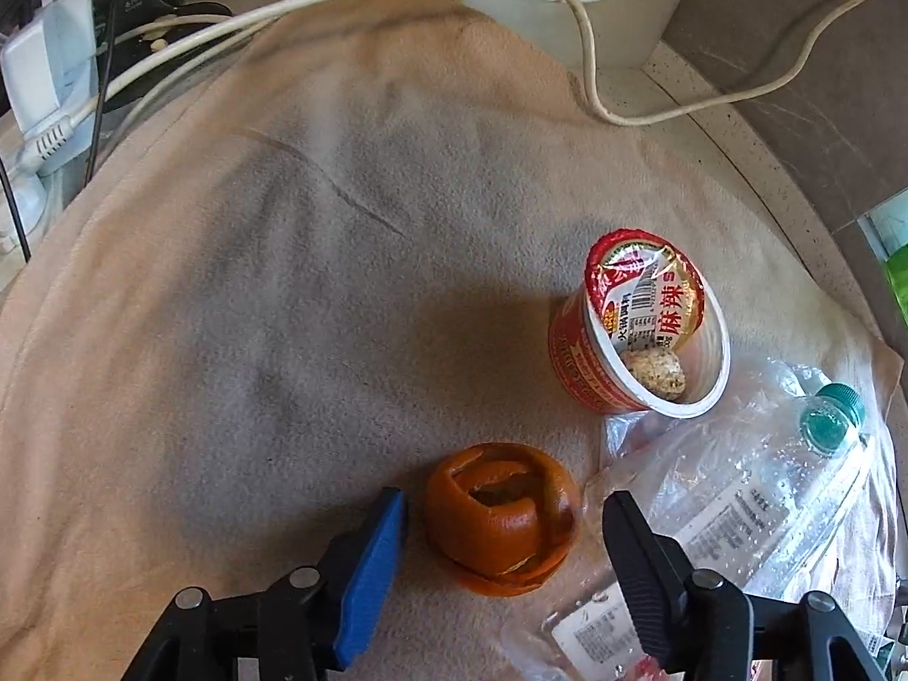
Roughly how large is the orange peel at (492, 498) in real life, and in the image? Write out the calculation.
Physical size ≈ 4.7 cm
Opposite edges: (455, 453), (553, 573)
Size in pixels = √((553 − 455)² + (573 − 453)²) = 155 px
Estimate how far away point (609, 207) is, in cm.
20.9
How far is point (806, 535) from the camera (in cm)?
15.3
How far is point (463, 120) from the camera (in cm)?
18.6
